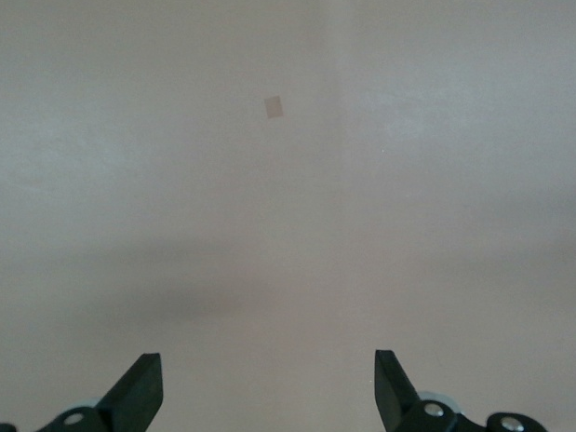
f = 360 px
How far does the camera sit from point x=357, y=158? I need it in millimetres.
approx. 550 millimetres
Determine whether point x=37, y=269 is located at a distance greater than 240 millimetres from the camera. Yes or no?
yes
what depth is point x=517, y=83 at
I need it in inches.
approx. 21.0 inches
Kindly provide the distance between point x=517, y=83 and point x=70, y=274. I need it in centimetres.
approx. 75.5 centimetres
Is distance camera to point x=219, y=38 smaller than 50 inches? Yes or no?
yes
